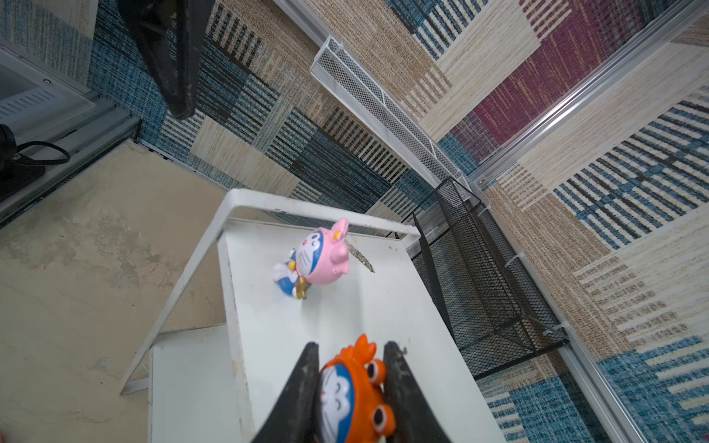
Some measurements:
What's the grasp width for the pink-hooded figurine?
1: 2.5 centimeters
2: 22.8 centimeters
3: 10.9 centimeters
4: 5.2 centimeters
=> 1
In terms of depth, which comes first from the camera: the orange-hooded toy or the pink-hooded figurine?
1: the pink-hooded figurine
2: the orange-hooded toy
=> 2
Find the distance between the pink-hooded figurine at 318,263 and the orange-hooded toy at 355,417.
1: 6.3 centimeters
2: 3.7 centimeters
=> 1
